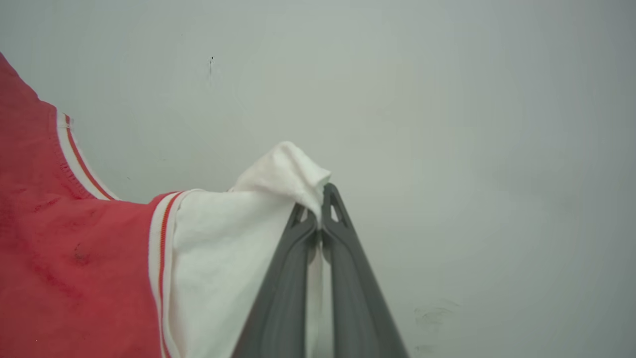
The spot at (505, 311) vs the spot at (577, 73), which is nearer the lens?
the spot at (577, 73)
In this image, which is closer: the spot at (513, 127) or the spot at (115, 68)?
the spot at (513, 127)
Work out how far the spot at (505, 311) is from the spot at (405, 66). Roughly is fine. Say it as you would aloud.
fifty-eight centimetres
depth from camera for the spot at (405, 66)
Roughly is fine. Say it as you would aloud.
forty-seven centimetres
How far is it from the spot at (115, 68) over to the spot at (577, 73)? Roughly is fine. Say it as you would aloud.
ninety-six centimetres
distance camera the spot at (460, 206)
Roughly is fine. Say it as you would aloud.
fifty centimetres
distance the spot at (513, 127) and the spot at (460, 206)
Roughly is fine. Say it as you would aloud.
eighteen centimetres
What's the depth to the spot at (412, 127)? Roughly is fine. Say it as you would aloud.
forty-nine centimetres
